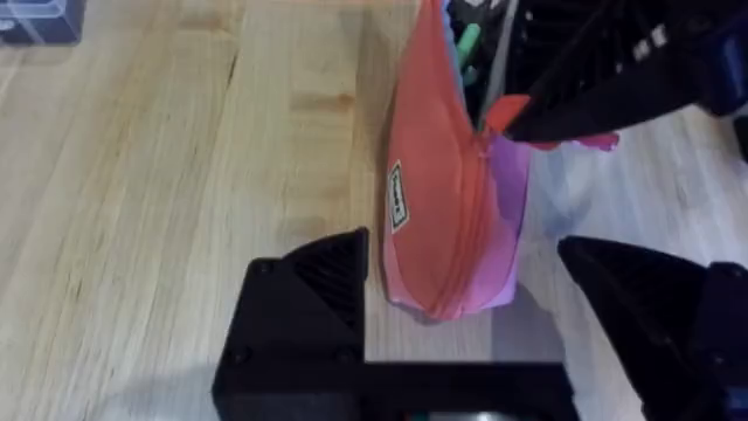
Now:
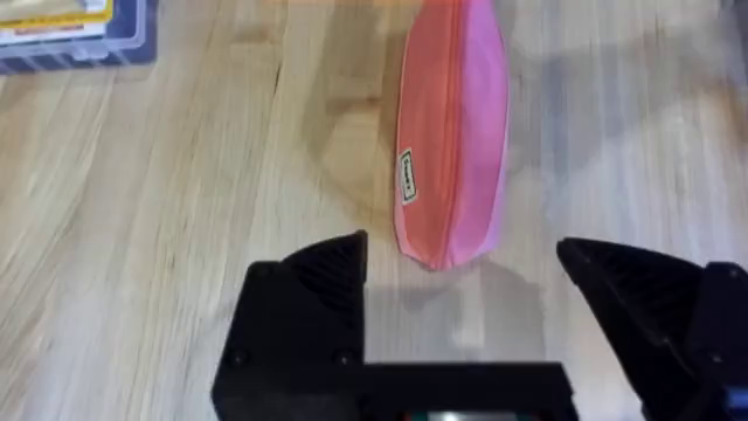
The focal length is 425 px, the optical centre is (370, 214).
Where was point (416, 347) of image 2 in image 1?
hidden
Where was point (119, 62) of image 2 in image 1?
[30, 40]
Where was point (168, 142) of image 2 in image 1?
[86, 136]
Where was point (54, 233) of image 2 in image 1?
out of view
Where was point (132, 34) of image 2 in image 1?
[48, 1]
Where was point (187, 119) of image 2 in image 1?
[114, 111]
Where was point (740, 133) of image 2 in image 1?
[729, 146]
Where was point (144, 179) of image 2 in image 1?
[47, 181]
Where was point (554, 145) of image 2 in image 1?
[549, 153]
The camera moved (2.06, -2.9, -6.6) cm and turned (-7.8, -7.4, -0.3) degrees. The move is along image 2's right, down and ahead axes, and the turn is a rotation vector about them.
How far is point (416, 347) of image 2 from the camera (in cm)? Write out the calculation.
Same point in image 1: hidden, so can't triangulate
Depth: about 31.4 cm
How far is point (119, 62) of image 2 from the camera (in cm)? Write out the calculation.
Same point in image 1: (30, 40)
Lens distortion: small
With the camera's turn undone = (30, 40) rotated by (7.8, 7.4, 0.3) degrees = (95, -14)
Disparity in y = -14 - 62 = -76 px
Pixels from centre = -14 - 214 = -228 px
Depth = (focal length * move down - pixels from centre * move ahead) / disparity = (425 * (-2.9) - (-228) * (-6.6)) / (-76) = (-1232.5 - 1504.8) / (-76) = -2737.3 / (-76) = 36.0 cm
